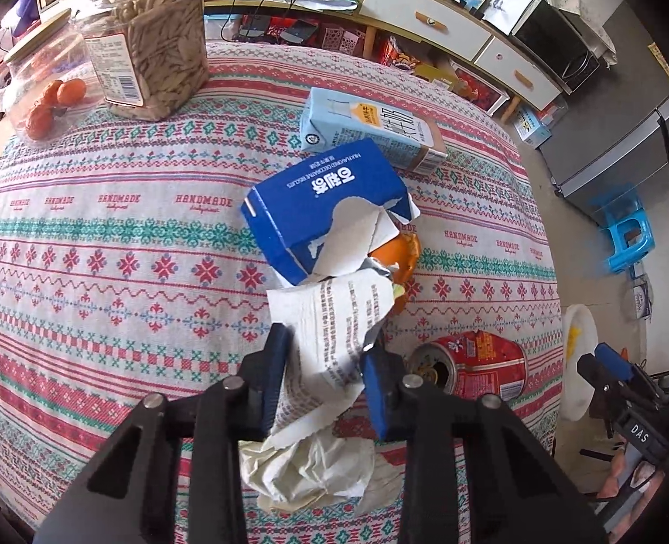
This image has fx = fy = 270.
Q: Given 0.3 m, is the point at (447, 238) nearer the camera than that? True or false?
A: True
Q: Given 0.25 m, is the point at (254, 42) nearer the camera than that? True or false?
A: False
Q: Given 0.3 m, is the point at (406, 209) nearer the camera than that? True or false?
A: True
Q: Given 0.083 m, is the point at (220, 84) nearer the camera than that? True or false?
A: False
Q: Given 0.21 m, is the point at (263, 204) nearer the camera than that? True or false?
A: True
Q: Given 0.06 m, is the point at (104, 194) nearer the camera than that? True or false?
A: False
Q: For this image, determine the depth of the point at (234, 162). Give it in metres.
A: Approximately 0.176 m
